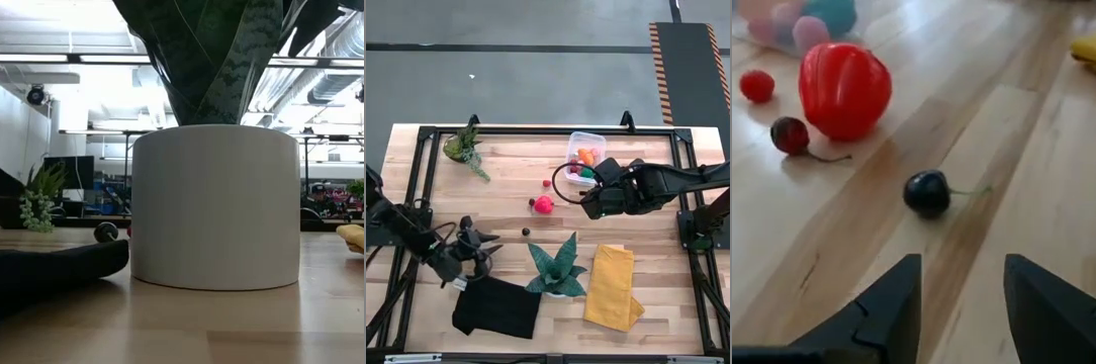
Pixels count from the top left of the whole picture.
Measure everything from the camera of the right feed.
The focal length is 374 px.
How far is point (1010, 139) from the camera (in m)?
0.256
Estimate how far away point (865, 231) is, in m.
0.190
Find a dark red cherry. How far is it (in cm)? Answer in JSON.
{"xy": [790, 134], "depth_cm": 22.6}
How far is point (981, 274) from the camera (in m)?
0.172
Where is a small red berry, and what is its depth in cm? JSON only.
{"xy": [758, 84], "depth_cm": 27.7}
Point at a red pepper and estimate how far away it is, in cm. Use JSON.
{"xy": [844, 87], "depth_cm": 22.3}
